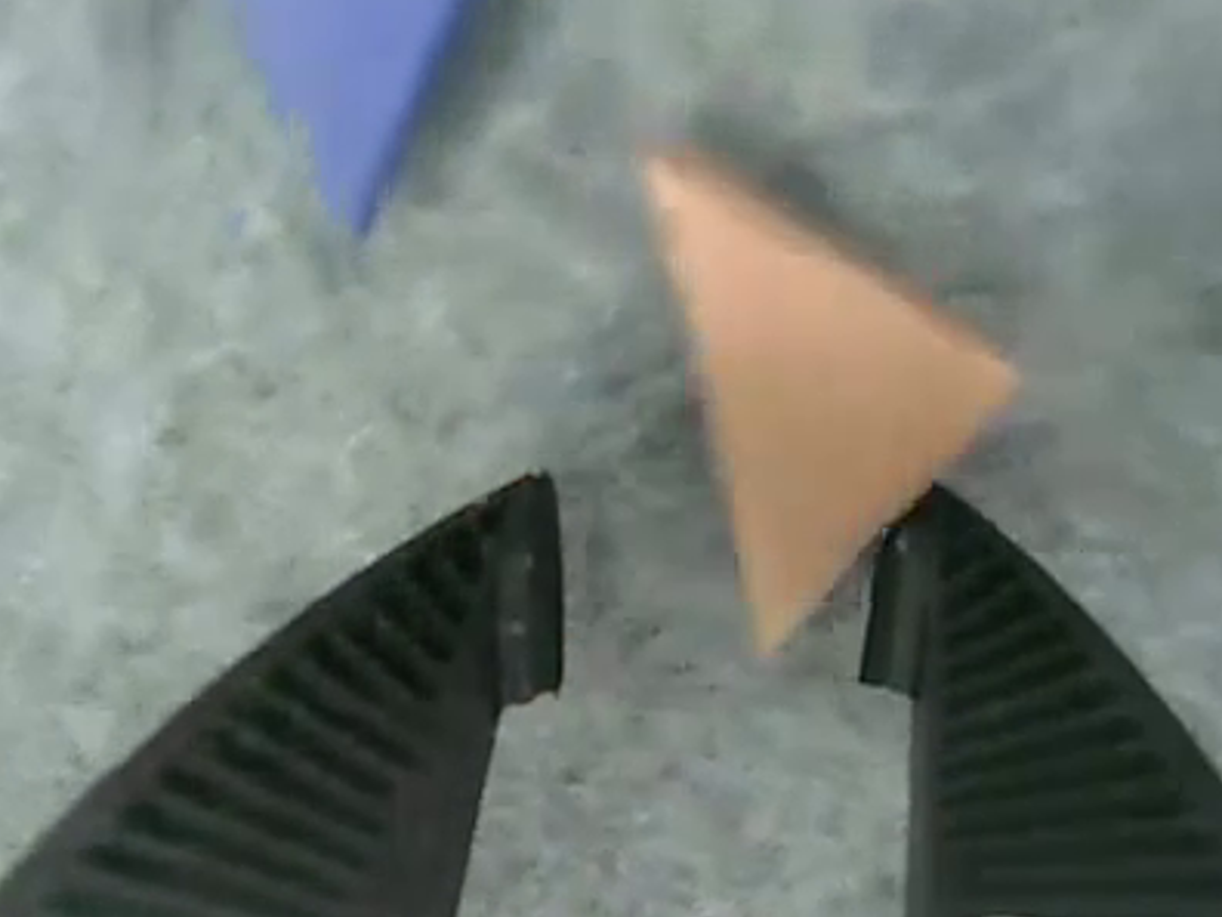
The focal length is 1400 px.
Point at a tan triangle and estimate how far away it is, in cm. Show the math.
Position in the image: (853, 390)
Endpoints: (709, 403), (979, 339)
Size in pixels = √((979 − 709)² + (403 − 339)²) = 277 px
True size ≈ 2.3 cm
Depth = focal length × true size / size in pixels = 1400 × 2.3 / 277 = 11.6 cm
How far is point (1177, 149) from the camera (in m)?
0.114
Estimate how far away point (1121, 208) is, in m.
0.116
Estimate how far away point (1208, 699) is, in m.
0.137
